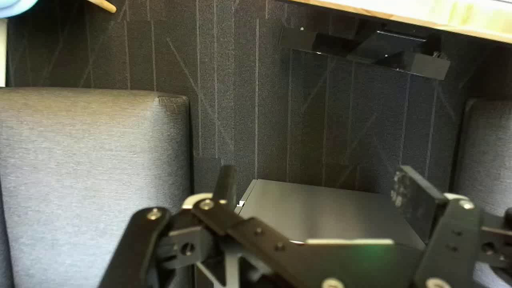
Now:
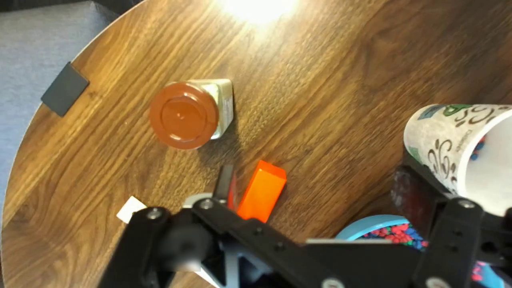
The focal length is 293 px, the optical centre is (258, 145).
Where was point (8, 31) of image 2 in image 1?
[80, 114]
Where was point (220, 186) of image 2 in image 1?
on the gripper
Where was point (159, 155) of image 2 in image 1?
out of view
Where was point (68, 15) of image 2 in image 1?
[134, 107]
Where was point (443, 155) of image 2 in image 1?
out of view
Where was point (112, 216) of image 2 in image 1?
out of view
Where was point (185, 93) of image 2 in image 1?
out of view
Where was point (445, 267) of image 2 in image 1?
on the gripper
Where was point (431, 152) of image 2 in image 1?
out of view
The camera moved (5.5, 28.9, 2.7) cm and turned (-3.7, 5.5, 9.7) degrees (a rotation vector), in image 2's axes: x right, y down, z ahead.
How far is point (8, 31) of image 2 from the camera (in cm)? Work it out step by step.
Match in image 1: (80, 114)
Lens distortion: small
With the camera's turn undone = (80, 114) rotated by (3.7, -5.5, -9.7) degrees = (33, 127)
Disparity in y = 127 − 31 = 96 px
Pixels from centre = 127 − 145 = -18 px
Depth = (focal length × move down − pixels from centre × move ahead) ÷ disparity = (293 × 28.9 − (-18) × 2.7) ÷ 96 = (8467.7 − (-48.6)) ÷ 96 = 8516.3 ÷ 96 = 88.7 cm
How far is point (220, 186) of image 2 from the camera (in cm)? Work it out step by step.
Match in image 1: it moves with the camera, so can't triangulate
Estimated depth ≈ 13.1 cm
